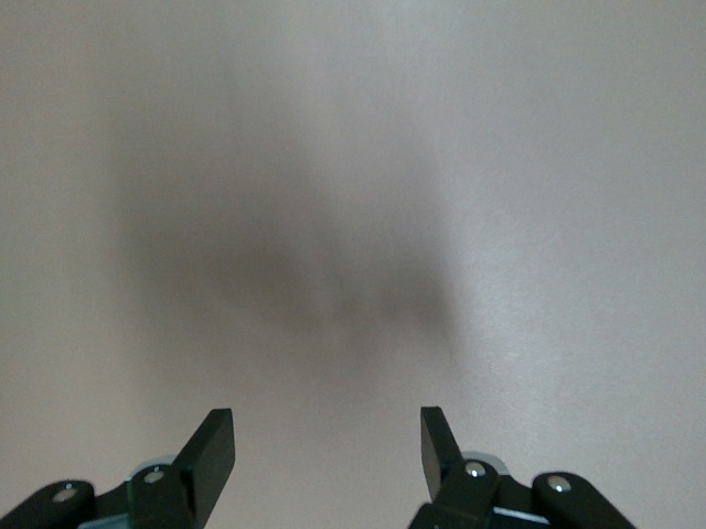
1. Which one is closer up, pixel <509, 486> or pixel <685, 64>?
pixel <509, 486>
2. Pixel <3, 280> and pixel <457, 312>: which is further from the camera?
pixel <3, 280>
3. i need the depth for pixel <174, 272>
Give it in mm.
311 millimeters
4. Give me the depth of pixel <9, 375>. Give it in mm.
334 millimeters
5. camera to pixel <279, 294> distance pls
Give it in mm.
296 millimeters
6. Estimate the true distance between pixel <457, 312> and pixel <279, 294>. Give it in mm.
120 millimeters
